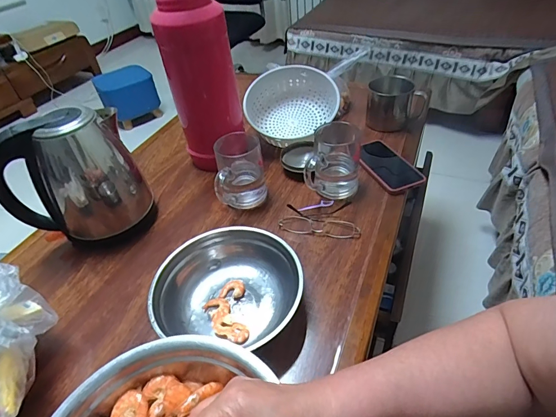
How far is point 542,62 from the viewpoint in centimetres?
127.2

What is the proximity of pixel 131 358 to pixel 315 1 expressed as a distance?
2.612 m

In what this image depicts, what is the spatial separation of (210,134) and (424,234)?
81.4 cm

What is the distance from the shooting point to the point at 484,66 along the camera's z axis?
1475 millimetres

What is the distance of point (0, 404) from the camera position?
1.181ft

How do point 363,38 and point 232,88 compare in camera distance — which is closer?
point 232,88

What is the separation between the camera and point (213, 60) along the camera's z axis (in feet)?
2.150

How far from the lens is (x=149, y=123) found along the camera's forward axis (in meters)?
1.952

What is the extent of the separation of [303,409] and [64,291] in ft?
1.493

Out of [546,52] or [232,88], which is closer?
[232,88]

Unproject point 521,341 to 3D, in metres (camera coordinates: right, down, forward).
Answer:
(0.210, 0.114, 0.306)

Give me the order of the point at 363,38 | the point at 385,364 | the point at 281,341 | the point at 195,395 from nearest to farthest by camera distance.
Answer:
the point at 385,364 < the point at 195,395 < the point at 281,341 < the point at 363,38

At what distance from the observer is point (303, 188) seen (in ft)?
2.223

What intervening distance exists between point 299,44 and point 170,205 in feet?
4.341

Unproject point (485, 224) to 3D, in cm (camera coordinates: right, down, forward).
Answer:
(68.6, 5.3, 117.2)

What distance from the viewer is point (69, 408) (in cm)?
35.5

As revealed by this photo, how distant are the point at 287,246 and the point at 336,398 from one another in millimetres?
246

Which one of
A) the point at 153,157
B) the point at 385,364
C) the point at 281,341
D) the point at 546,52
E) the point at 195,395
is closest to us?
the point at 385,364

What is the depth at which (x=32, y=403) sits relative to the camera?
0.428 meters

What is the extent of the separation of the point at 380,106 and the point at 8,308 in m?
0.818

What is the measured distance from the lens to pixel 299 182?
0.695 metres

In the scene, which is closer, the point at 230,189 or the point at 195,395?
the point at 195,395

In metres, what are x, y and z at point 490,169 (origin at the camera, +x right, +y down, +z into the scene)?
(0.794, -0.144, 1.329)
